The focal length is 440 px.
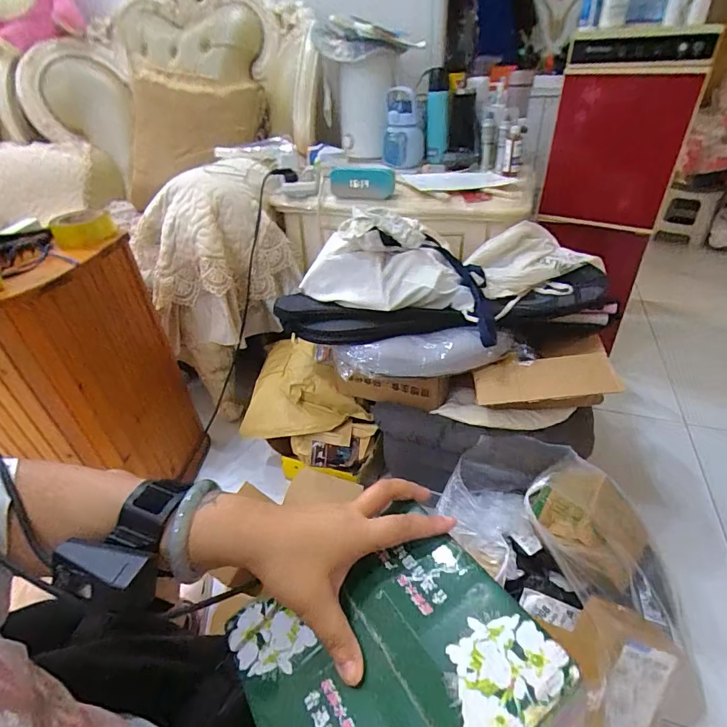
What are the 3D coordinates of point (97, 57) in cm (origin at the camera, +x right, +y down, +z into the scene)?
(-123.5, -142.1, 204.2)

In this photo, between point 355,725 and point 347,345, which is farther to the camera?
point 347,345

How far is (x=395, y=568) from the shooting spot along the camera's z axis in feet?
1.15

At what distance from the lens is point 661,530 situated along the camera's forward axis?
40.24 inches

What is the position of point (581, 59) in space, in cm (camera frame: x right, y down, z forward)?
(59.2, -82.7, 119.6)

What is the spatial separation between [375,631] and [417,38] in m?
1.58

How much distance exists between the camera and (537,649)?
283 mm

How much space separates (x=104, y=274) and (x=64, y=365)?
0.20 metres

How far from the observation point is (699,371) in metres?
1.72

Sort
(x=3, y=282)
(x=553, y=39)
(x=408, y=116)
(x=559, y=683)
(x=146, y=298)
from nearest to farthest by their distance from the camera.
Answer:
(x=559, y=683)
(x=3, y=282)
(x=146, y=298)
(x=408, y=116)
(x=553, y=39)

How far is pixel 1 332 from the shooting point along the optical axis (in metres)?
0.73

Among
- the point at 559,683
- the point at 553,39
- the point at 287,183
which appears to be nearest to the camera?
the point at 559,683

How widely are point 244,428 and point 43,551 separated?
82.4 centimetres

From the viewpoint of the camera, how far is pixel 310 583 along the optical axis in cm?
31.1

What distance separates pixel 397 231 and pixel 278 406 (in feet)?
1.67

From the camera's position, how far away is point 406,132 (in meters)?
1.35

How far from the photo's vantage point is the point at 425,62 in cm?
138.8

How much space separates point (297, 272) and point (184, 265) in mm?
292

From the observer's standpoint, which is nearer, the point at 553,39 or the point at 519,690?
the point at 519,690

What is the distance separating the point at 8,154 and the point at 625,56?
2.10 meters

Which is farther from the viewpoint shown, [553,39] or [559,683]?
[553,39]

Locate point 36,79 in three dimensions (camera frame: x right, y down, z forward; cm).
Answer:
(-144.0, -125.1, 193.8)

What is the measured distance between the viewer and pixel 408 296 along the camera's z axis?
2.892ft
